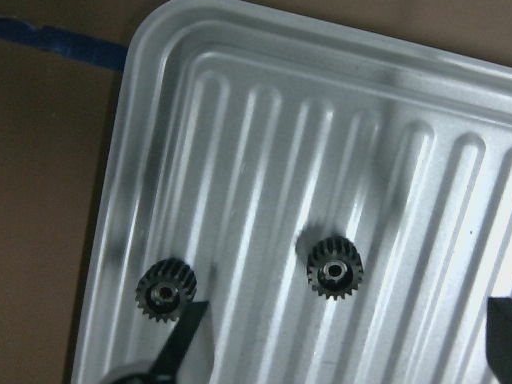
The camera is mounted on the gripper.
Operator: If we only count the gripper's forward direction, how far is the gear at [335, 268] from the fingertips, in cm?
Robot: 2.0
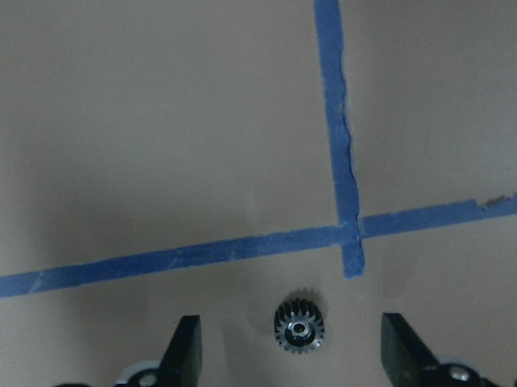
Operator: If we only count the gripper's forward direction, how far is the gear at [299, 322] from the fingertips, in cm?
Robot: 0.5
